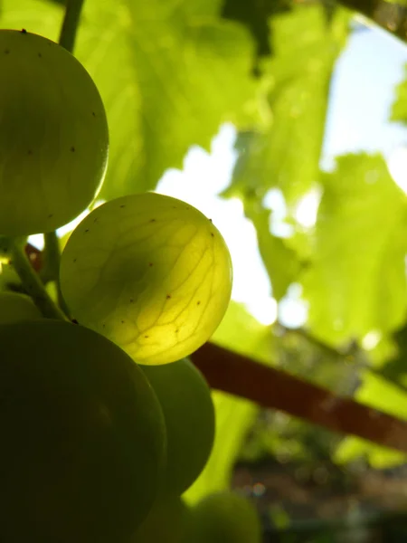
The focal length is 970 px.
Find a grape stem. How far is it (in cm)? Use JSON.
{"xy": [53, 266], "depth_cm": 11.4}
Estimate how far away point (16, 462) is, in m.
0.09
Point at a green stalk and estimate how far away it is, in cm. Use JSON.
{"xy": [33, 282], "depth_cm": 10.5}
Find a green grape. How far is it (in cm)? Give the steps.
Location: (147, 276)
Opposite edges: (79, 225), (216, 325)
Span in pixels = sqrt((216 - 79)**2 + (325 - 225)**2) = 170 px
Actual span ~ 1.8 cm
Depth = focal length * actual span / span in pixels = 970 * 1.8 / 170 = 10.3 cm
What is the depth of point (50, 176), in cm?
10.3
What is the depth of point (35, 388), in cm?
9.0
